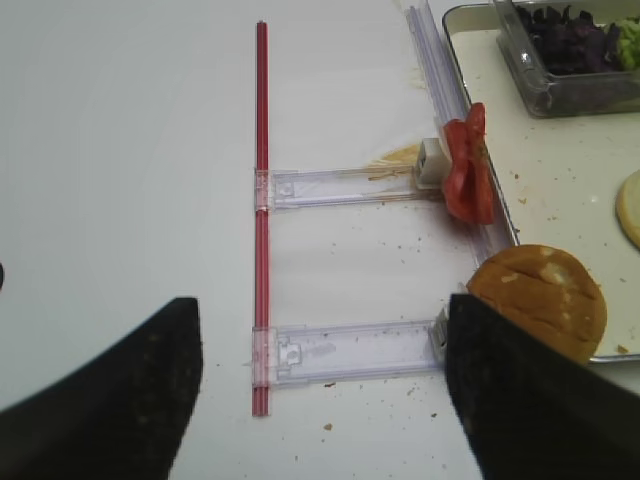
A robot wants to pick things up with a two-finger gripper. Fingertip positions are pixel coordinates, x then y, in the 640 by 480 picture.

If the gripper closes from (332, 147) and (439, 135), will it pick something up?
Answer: No

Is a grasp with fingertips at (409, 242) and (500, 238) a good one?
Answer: No

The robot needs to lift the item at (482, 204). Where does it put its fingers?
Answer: [[392, 155], [508, 143]]

